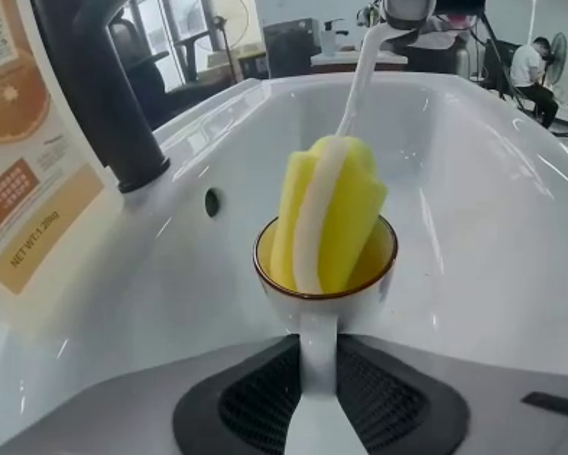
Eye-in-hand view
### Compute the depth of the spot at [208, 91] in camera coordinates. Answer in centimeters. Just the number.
93.8

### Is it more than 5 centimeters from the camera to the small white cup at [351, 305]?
yes

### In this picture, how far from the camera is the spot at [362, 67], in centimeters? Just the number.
9.9

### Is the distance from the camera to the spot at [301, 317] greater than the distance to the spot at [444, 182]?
no

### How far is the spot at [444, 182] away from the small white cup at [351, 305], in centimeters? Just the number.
20.4

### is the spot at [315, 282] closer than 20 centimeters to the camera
yes

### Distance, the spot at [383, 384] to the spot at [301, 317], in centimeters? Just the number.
5.1

